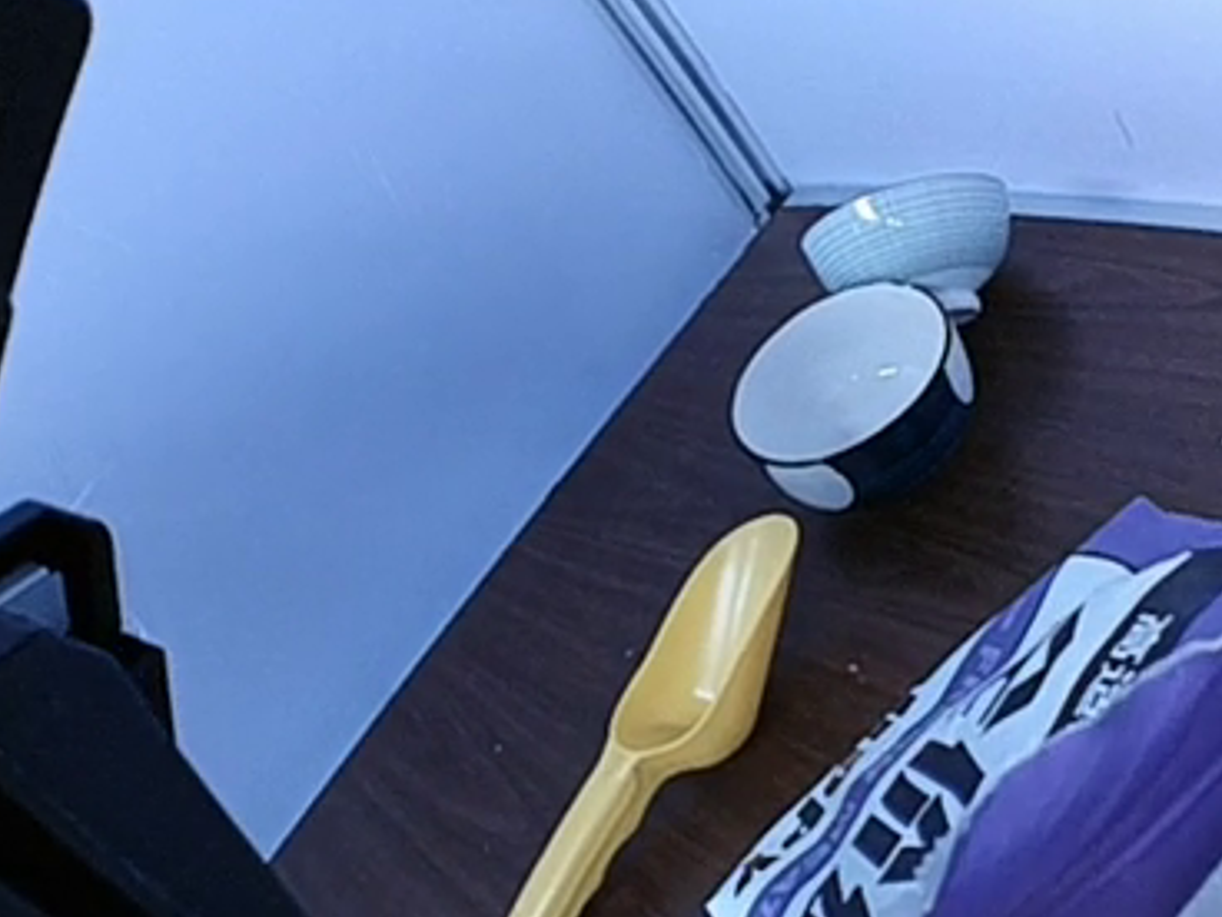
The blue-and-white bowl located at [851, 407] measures 10.3 cm across.
